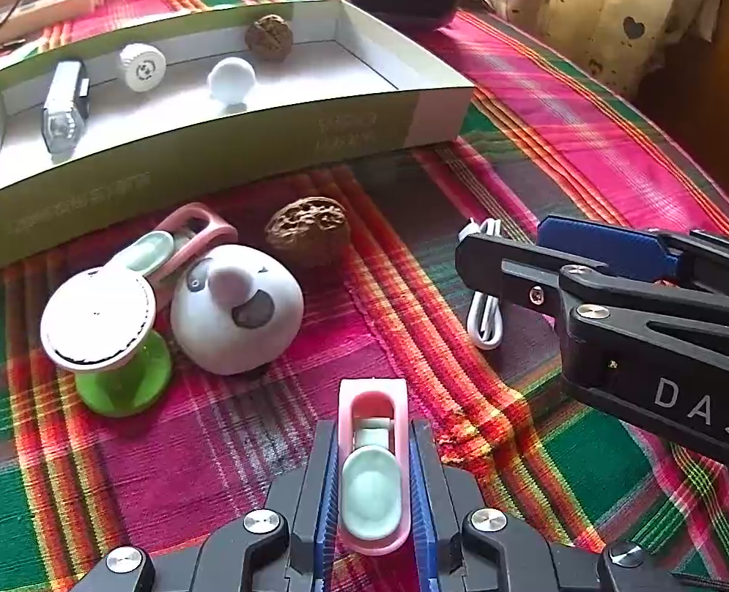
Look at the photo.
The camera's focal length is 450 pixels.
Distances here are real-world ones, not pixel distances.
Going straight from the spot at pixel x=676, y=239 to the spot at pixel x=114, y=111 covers 11 inches.
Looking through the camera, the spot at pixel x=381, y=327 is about 6 inches away.
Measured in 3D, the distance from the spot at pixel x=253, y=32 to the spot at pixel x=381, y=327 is 8 inches.
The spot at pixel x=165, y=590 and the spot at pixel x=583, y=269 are 5 inches apart.
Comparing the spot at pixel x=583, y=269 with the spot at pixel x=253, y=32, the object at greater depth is the spot at pixel x=253, y=32.
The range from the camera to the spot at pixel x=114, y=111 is 8 inches.
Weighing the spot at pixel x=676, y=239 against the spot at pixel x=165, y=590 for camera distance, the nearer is the spot at pixel x=165, y=590.
